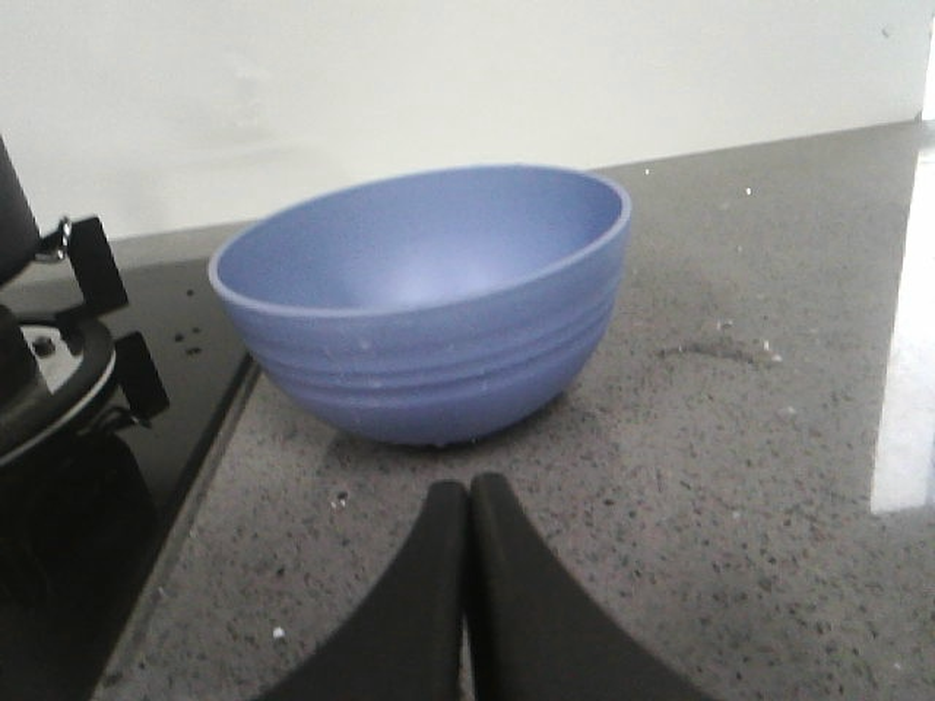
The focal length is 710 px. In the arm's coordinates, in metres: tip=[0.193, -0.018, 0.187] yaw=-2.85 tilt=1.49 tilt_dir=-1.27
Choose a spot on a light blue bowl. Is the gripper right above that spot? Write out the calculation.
Light blue bowl: at (424, 307)
Where the gripper would land: below the picture
Offset right in the picture ≈ -0.012 m
Offset up in the picture ≈ 0.092 m
Picture right, in the arm's axes = (cos(yaw), sin(yaw)) = (cos(-2.85), sin(-2.85)) = (-0.958, -0.287)
Picture up, in the arm's axes = (-sin(yaw), cos(yaw)) = (0.287, -0.958)
Move = offset right × picture right + offset up × picture up = -0.012 × (-0.958, -0.287) + 0.092 × (0.287, -0.958) = (0.038, -0.085) m
New position = tip + move = (0.193, -0.018) + (0.038, -0.085) = (0.231, -0.103) m
Distance to move = √(0.038² + (-0.085)²) = 0.093 m
Lined up (within 0.02 m)? 0.093 ≥ 0.02, so no
